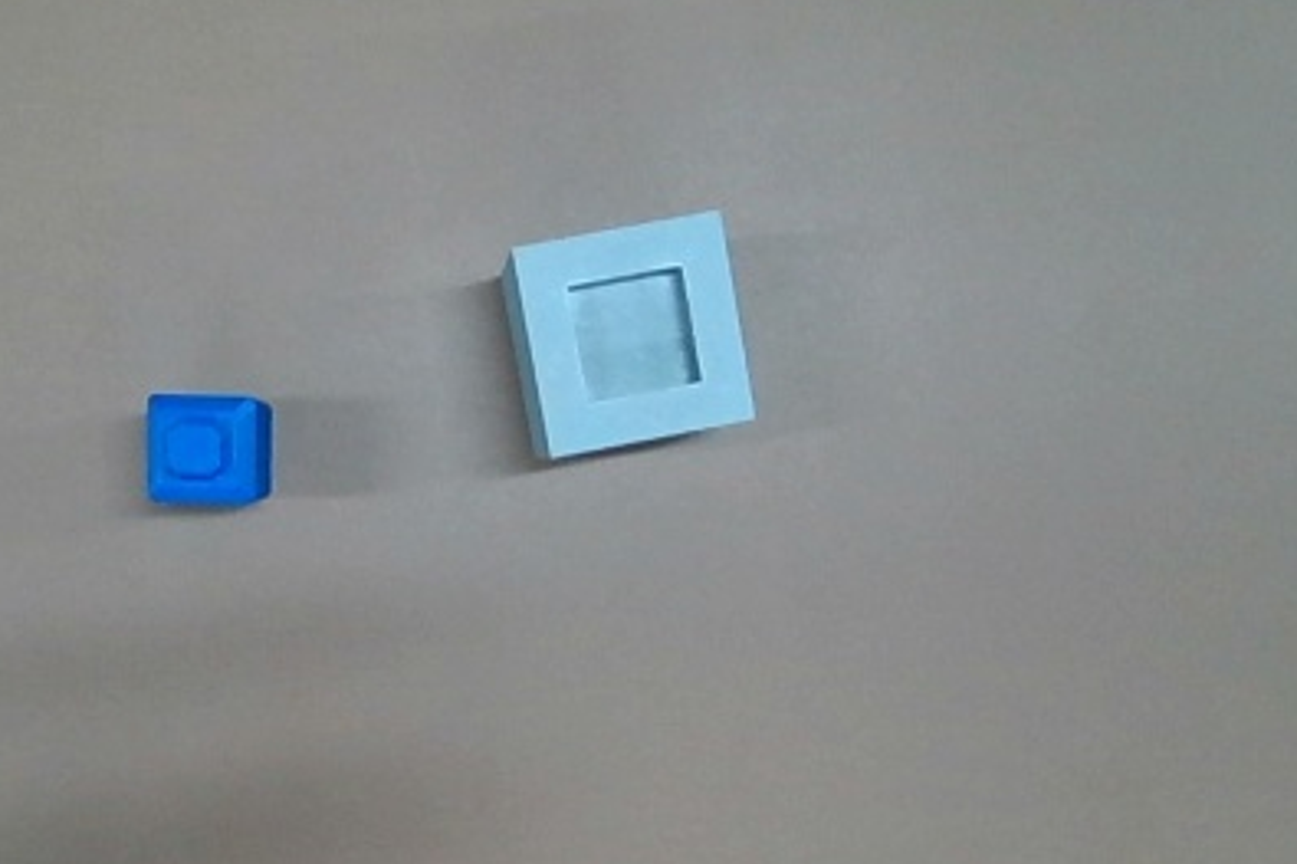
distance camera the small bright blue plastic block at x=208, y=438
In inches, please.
About 20.9 in from the camera.
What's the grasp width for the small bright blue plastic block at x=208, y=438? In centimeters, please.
About 5.2 cm across.
